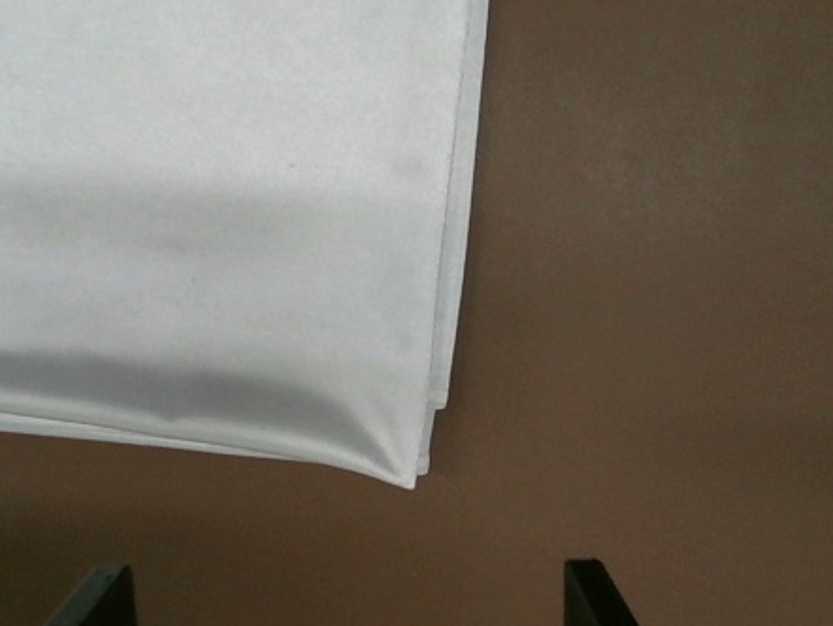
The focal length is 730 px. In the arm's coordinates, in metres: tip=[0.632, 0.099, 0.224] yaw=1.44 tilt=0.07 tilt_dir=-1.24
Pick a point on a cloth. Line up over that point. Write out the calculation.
Cloth: pixel (112, 136)
Spot straight below the gripper: (402, 360)
Offset right in the image ≈ -0.148 m
Offset up in the image ≈ 0.117 m
Image right, in the arm's axes = (cos(yaw), sin(yaw)) = (cos(1.44), sin(1.44)) = (0.130, 0.991)
Image up, in the arm's axes = (-sin(yaw), cos(yaw)) = (-0.991, 0.130)
Move = offset right × image right + offset up × image up = -0.148 × (0.130, 0.991) + 0.117 × (-0.991, 0.130) = (-0.135, -0.131) m
New position = tip + move = (0.632, 0.099) + (-0.135, -0.131) = (0.497, -0.032) m
Length of the move = √((-0.135)² + (-0.131)²) = 0.188 m
Lined up to begin with (within 0.02 m)? 0.188 ≥ 0.02, so no
